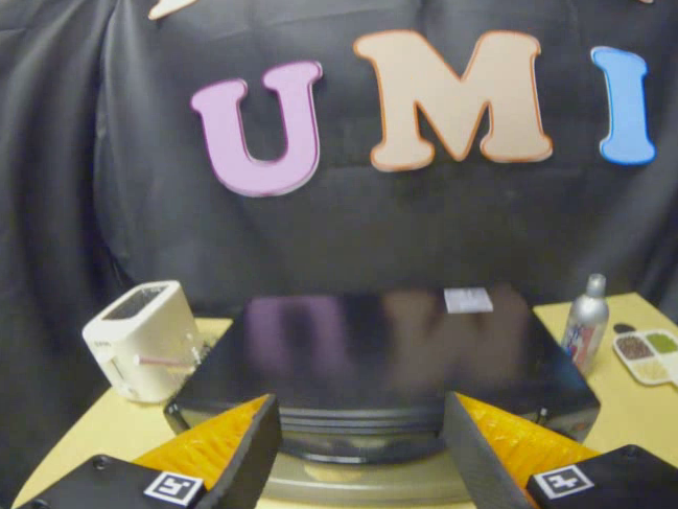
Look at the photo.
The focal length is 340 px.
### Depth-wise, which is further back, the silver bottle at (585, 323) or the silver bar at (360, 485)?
the silver bottle

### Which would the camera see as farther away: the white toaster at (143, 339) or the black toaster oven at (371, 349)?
the white toaster

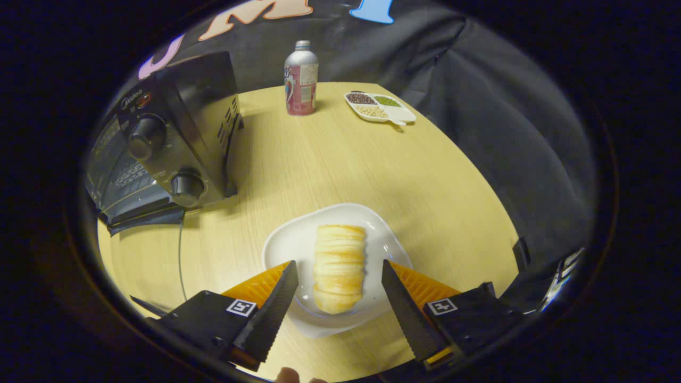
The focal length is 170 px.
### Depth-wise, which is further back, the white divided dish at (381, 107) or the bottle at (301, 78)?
the white divided dish

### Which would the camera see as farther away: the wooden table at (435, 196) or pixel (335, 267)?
the wooden table at (435, 196)

